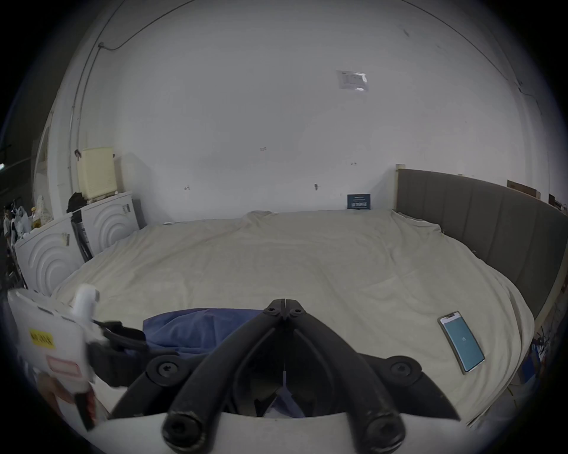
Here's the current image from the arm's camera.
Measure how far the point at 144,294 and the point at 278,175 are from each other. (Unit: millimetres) approx. 997 millimetres
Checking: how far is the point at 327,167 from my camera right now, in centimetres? approx. 106.1 centimetres
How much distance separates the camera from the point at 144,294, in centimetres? approx. 37.8 centimetres
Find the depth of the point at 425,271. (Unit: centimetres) approx. 38.6 centimetres
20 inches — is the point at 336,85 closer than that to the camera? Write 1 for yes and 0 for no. 0
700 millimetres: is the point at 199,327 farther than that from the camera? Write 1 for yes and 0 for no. 0
